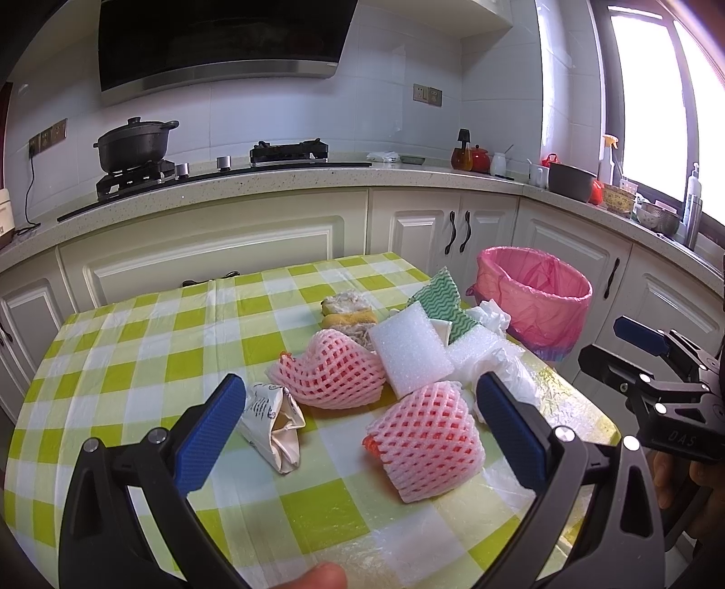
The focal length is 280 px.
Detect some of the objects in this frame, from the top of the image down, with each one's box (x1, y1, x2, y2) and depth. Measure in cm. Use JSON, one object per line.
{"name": "gas stove", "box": [58, 139, 372, 222], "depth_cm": 64.6}
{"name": "red jar", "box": [471, 145, 491, 173], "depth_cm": 106.7}
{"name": "crumpled white plastic bag", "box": [367, 151, 400, 163], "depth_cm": 101.3}
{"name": "black cooking pot", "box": [548, 162, 596, 203], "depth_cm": 64.5}
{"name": "pink trash can", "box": [467, 247, 592, 362], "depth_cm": 35.8}
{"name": "crumpled white plastic bag", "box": [465, 299, 511, 337], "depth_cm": 35.4}
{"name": "white foam block", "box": [368, 302, 454, 399], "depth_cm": 22.6}
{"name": "yellow sponge", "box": [321, 310, 378, 329], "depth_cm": 33.0}
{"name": "pink foam fruit net", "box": [267, 329, 386, 410], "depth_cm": 23.8}
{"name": "crumpled white plastic bag", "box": [469, 347, 541, 423], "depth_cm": 23.6}
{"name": "pink foam fruit net", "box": [362, 381, 485, 503], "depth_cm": 17.8}

